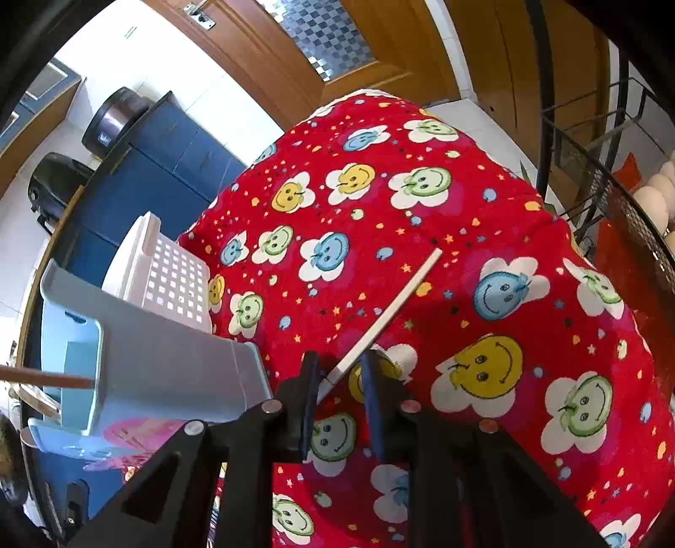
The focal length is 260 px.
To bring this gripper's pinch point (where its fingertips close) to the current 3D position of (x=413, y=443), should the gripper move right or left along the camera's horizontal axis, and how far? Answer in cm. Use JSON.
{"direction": "right", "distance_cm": 2.1}

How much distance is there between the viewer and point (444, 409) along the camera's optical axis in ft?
0.28

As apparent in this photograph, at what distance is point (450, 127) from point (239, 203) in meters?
0.20

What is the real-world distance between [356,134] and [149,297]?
204mm

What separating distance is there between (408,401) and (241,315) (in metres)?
0.14

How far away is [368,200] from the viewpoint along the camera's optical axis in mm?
157

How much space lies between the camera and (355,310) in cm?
13.7

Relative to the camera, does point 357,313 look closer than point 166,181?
Yes

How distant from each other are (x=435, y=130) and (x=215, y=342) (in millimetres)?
202

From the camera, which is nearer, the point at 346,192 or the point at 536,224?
the point at 536,224

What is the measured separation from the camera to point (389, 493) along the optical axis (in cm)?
8.3

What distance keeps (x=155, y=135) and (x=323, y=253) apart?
106.4 cm

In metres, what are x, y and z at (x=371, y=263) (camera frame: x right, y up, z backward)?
(0.018, 0.016, -0.142)

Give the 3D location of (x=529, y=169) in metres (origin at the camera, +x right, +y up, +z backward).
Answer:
(0.663, 0.429, -0.638)

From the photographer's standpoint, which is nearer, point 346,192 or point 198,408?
point 198,408

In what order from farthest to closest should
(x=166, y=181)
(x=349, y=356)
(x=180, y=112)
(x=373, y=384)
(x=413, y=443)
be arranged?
(x=180, y=112)
(x=166, y=181)
(x=349, y=356)
(x=373, y=384)
(x=413, y=443)

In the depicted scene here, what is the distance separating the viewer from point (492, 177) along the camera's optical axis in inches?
4.72

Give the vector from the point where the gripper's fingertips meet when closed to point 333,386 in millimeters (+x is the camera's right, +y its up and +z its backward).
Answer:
(-3, -9, 9)

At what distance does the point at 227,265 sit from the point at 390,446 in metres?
0.20

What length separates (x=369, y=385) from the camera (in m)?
0.09

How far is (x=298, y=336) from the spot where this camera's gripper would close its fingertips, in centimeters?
3.6

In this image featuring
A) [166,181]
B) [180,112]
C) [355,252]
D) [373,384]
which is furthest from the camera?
[180,112]

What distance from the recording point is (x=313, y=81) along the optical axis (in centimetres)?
82.9

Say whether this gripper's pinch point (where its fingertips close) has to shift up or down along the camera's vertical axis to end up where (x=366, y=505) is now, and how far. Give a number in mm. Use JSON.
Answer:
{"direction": "down", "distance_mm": 56}

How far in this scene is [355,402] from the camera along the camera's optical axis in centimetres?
10.9

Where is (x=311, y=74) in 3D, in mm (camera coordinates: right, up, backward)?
(-114, 919, -794)

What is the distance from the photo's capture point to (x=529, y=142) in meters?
0.58
